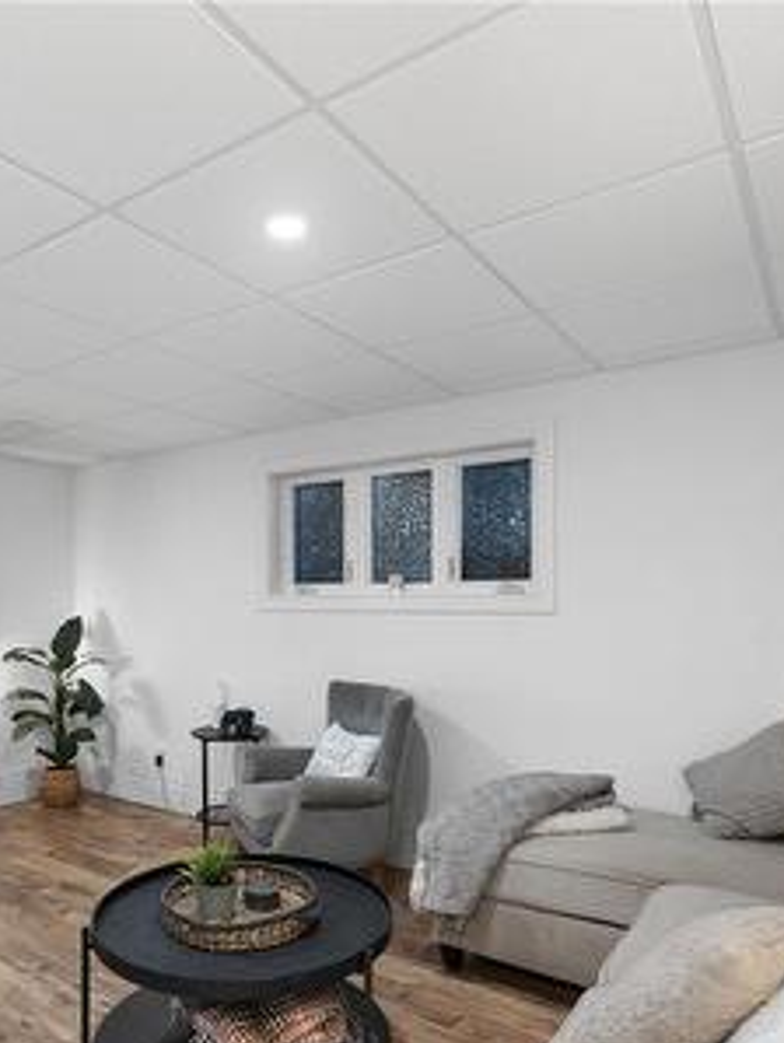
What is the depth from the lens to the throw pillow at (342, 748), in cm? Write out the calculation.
Edges: (311, 751), (380, 751)
True size across the line of sight ≈ 35.4 cm
Size in the image = 380 - 311 = 69 px
Focal length ≈ 770 px
Depth = focal length × true size / size in the image = 770 × 35.4 / 69 = 395.0 cm
